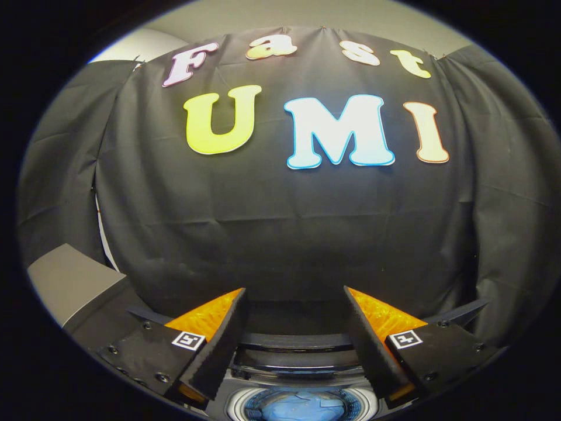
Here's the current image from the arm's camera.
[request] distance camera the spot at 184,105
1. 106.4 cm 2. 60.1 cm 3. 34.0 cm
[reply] 2
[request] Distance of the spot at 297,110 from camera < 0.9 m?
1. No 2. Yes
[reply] 2
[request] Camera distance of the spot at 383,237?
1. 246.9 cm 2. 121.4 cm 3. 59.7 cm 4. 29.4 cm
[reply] 3
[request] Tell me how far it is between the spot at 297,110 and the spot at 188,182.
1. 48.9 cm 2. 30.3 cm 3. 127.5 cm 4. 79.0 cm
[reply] 1
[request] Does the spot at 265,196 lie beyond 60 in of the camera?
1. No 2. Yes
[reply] 1
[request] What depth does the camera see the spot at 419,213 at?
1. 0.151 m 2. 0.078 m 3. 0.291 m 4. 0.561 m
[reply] 4
